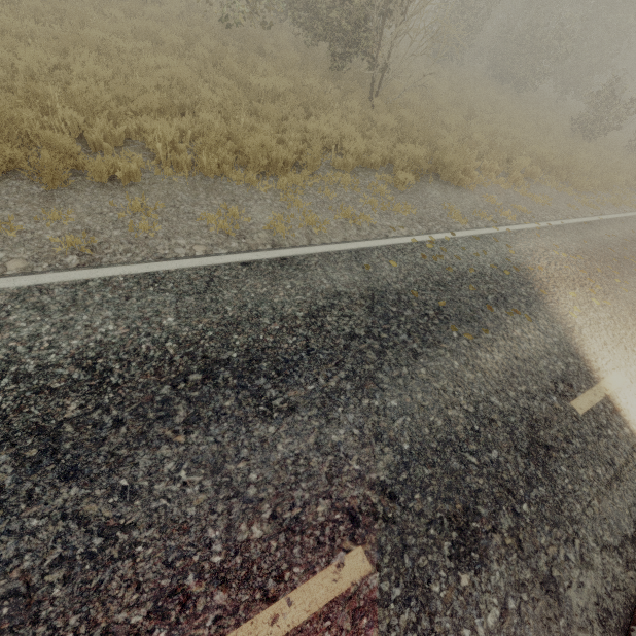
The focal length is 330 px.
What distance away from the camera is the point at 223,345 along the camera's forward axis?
348 centimetres

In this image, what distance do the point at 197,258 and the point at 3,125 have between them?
3.45 m

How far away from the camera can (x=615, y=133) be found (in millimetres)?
24432

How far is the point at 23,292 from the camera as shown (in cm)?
330

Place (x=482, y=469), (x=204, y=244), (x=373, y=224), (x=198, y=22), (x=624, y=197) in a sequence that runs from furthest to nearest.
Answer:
(x=624, y=197) → (x=198, y=22) → (x=373, y=224) → (x=204, y=244) → (x=482, y=469)

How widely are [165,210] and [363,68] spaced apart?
561 inches

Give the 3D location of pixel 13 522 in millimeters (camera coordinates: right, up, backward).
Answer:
(-1979, -1330, -2144)

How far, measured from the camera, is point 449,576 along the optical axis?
2639 millimetres

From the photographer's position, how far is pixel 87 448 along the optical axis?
2527 millimetres

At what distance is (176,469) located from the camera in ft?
8.50

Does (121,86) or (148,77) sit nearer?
(121,86)

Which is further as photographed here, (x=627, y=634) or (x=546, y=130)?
(x=546, y=130)

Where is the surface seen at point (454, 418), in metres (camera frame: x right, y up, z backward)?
(1.51, -1.11, -3.65)

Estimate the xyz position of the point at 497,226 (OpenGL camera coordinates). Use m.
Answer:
(4.21, 2.13, -7.73)

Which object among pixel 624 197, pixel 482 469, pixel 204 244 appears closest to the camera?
pixel 482 469

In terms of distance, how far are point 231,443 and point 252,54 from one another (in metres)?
13.1

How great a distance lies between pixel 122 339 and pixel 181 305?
701 mm

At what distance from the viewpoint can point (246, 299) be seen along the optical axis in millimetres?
4008

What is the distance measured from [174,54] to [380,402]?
11.0 metres

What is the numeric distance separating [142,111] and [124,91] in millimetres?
463

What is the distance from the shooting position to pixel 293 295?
4.27 m

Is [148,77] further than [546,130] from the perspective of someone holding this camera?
No

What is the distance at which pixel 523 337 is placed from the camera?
16.4 ft
